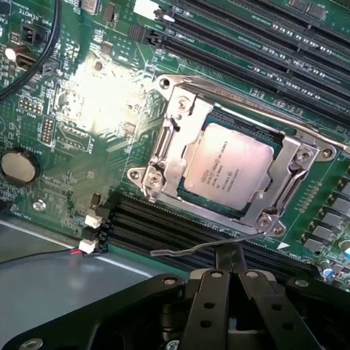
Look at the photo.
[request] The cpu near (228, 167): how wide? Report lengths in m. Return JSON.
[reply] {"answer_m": 0.044}
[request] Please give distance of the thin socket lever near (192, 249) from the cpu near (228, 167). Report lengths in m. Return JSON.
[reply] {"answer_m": 0.062}
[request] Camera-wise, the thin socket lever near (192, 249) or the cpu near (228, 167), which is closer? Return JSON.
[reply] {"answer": "cpu"}
